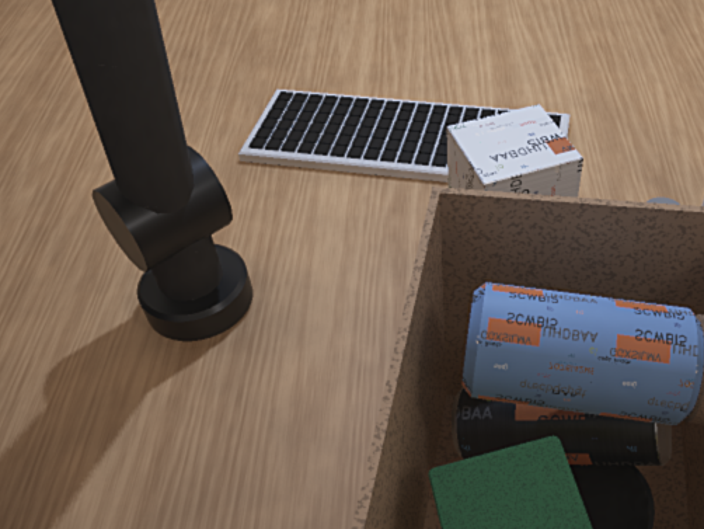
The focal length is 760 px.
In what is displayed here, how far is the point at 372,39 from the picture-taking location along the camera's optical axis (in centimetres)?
104.6

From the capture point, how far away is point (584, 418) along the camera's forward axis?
443 millimetres

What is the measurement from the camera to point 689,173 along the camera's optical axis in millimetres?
788

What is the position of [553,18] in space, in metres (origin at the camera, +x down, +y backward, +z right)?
(-0.340, -1.043, 0.279)

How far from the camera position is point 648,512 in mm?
437

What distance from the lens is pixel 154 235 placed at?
2.003 feet

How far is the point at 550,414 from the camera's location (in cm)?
45.4

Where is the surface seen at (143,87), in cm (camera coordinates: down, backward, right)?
(-11.4, -51.5, -13.4)

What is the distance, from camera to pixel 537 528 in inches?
13.82

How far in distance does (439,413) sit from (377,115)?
424mm

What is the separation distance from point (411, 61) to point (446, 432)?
56.8cm

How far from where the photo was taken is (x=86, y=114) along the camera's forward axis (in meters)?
0.980
